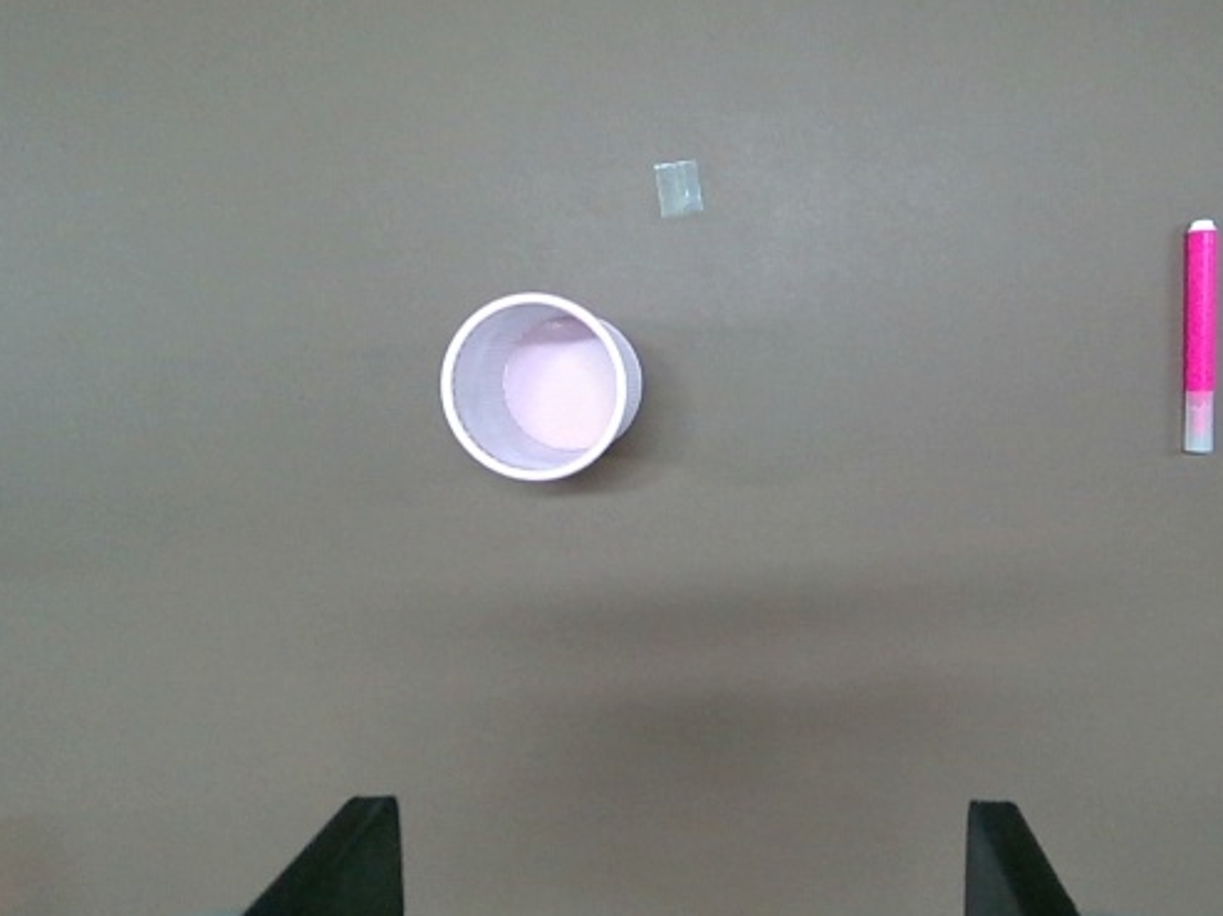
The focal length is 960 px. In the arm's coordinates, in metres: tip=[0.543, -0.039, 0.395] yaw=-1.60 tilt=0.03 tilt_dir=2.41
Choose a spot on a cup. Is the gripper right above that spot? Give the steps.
Cup: at (456, 384)
Spot straight below the gripper: (742, 493)
Error right in the image ~ -0.135 m
Error up in the image ~ 0.067 m
Image right, in the arm's axes = (cos(yaw), sin(yaw)) = (cos(-1.60), sin(-1.60)) = (-0.029, -1.000)
Image up, in the arm's axes = (-sin(yaw), cos(yaw)) = (1.000, -0.029)
Move = error right * image right + error up * image up = -0.135 * (-0.029, -1.000) + 0.067 * (1.000, -0.029) = (0.071, 0.133) m
New position = tip + move = (0.543, -0.039) + (0.071, 0.133) = (0.614, 0.094) m
Length of the move = sqrt(0.071**2 + 0.133**2) = 0.151 m
Lined up (within 0.02 m)? 0.151 >= 0.02, so no
